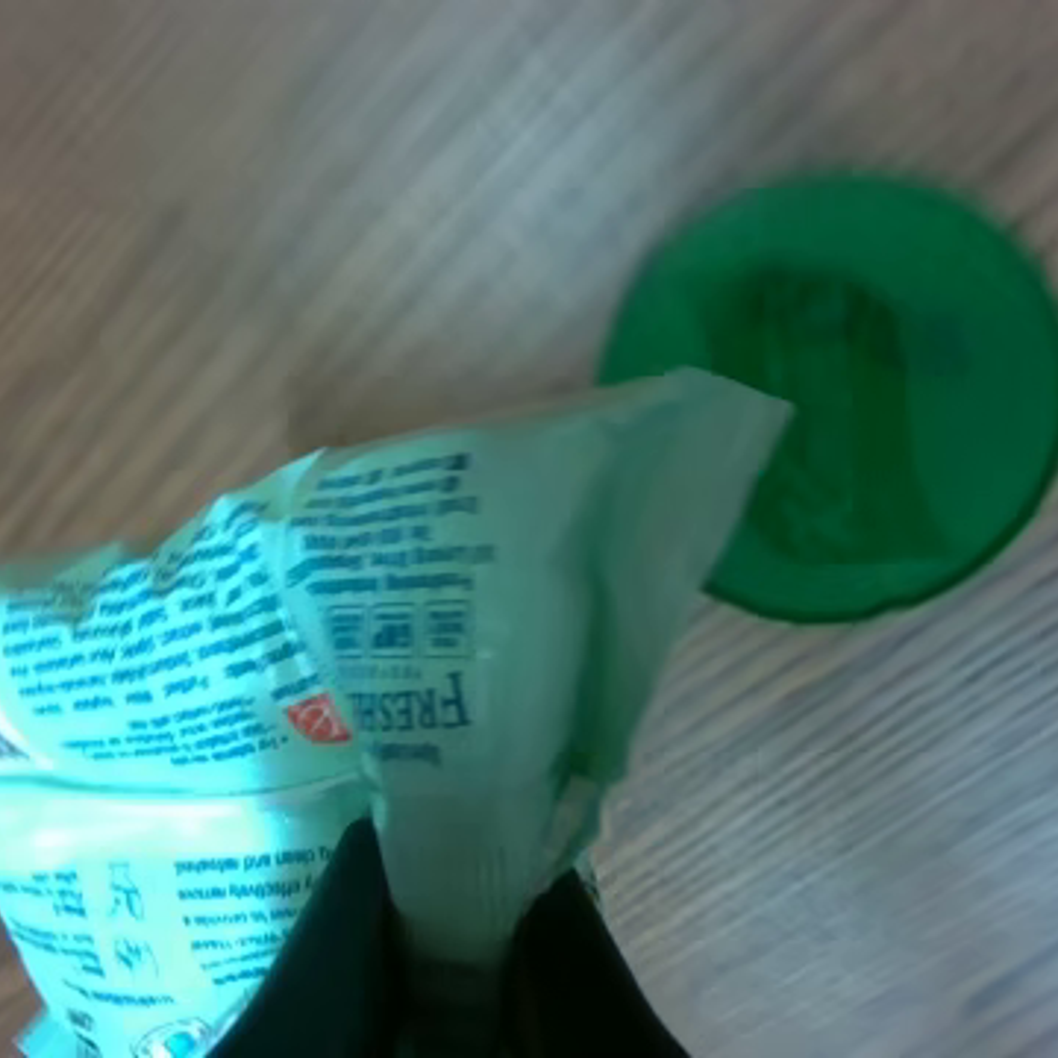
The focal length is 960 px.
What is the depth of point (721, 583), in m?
0.228
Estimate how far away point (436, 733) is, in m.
0.077
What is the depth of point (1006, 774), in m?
0.229
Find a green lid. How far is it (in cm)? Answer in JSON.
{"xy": [844, 292], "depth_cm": 20.6}
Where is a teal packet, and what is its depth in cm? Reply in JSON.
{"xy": [421, 671], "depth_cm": 7.8}
